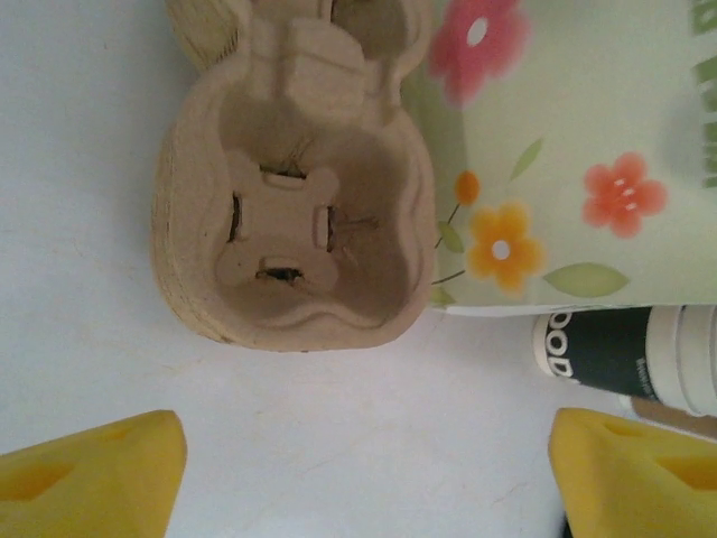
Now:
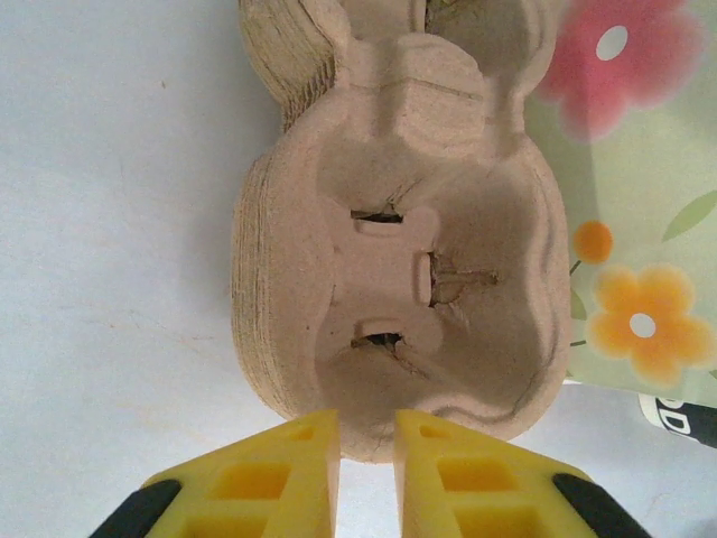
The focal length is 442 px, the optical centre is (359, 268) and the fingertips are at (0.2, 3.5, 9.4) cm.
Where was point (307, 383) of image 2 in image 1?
[203, 276]
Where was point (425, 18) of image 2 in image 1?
[330, 14]
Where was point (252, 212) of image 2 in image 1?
[167, 149]
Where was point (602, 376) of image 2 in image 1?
[476, 296]
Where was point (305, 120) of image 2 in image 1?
[209, 74]
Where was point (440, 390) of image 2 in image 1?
[320, 302]
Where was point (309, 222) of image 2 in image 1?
[210, 152]
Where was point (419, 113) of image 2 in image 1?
[307, 79]
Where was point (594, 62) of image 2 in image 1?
[465, 46]
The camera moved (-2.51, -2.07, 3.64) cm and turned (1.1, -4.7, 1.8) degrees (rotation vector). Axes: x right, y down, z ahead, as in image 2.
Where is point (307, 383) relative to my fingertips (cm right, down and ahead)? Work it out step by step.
Match in image 1: (203, 276)
Lens distortion: small
Corrected for the turn = (203, 276) rotated by (-1.1, 4.7, -1.8) degrees = (243, 288)
Disparity in y = 288 - 383 = -95 px
Pixels from centre = 288 - 268 = 20 px
Depth = (focal length * move down - pixels from centre * move ahead) / disparity = (442 * (-2.07) - 20 * 3.64) / (-95) = (-914.94 - 72.8) / (-95) = -987.74 / (-95) = 10.4 cm
Right of the camera = (x - centre x) * depth / focal length = (307 - 359) * 10.4 / 442 = -1.2 cm
Down from the camera = (y - centre y) * depth / focal length = (383 - 268) * 10.4 / 442 = 2.7 cm
From the fingertips = (right, down, depth) - fingertips = (-1.2, 2.7, 10.4) - (0.2, 3.5, 9.4) = (-1.4, -0.8, 1.0) cm
Between the fingers? maybe
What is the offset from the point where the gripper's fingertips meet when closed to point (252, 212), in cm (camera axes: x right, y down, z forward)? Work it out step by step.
Match in image 1: (167, 149)
Lens distortion: small
Corrected for the turn = (167, 149) rotated by (-1.1, 4.7, -1.8) degrees = (206, 167)
Disparity in x = 206 - 252 = -46 px
Pixels from centre = 206 - 359 = -153 px
Depth = (focal length * move right - pixels from centre * move ahead) / disparity = (442 * (-2.51) - (-153) * 3.64) / (-46) = (-1109.42 - (-556.92)) / (-46) = -552.5 / (-46) = 12.0 cm
Right of the camera = (x - centre x) * depth / focal length = (252 - 359) * 12.0 / 442 = -2.9 cm
Down from the camera = (y - centre y) * depth / focal length = (212 - 268) * 12.0 / 442 = -1.5 cm
From the fingertips = (right, down, depth) - fingertips = (-2.9, -1.5, 12.0) - (0.2, 3.5, 9.4) = (-3.1, -5.0, 2.6) cm
Between the fingers? no
